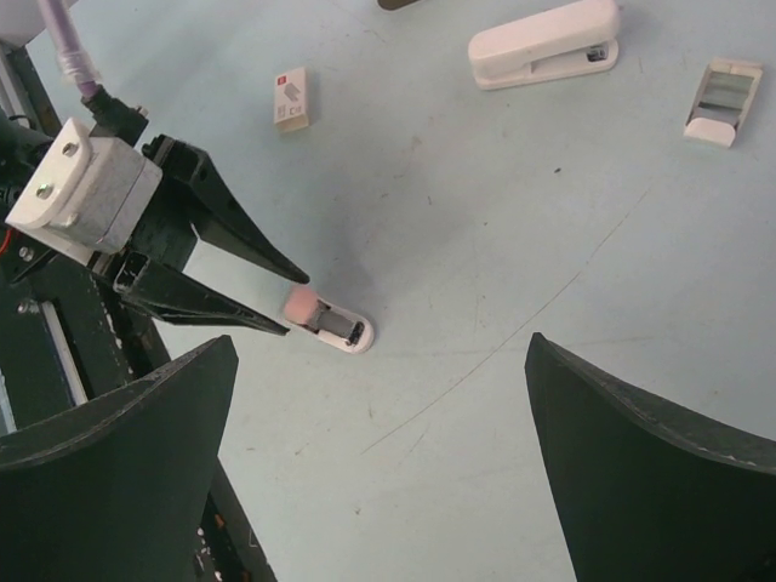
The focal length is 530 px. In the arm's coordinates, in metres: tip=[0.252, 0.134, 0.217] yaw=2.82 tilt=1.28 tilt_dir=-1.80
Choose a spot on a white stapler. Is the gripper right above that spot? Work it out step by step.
White stapler: at (555, 45)
Going straight down, the gripper lands at: (478, 430)
Error right in the image ≈ 0.079 m
Error up in the image ≈ 0.256 m
Image right, in the arm's axes = (cos(yaw), sin(yaw)) = (cos(2.82), sin(2.82)) = (-0.949, 0.316)
Image up, in the arm's axes = (-sin(yaw), cos(yaw)) = (-0.316, -0.949)
Move = error right × image right + error up × image up = 0.079 × (-0.949, 0.316) + 0.256 × (-0.316, -0.949) = (-0.156, -0.218) m
New position = tip + move = (0.252, 0.134) + (-0.156, -0.218) = (0.096, -0.084) m
Distance to move = √((-0.156)² + (-0.218)²) = 0.268 m
Lined up (within 0.02 m)? 0.268 ≥ 0.02, so no
